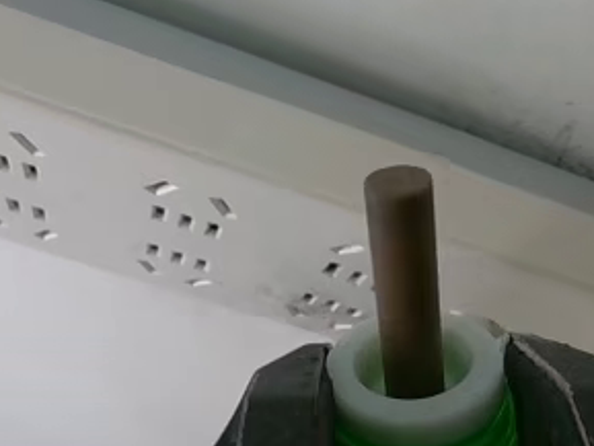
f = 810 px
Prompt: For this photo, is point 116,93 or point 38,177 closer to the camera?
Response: Point 116,93

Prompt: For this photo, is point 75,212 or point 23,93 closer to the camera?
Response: Point 23,93

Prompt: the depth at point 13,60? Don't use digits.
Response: Fifteen centimetres

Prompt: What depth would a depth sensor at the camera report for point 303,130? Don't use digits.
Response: Sixteen centimetres

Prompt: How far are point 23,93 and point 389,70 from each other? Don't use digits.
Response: Seven centimetres

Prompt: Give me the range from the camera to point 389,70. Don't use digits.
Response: Seventeen centimetres

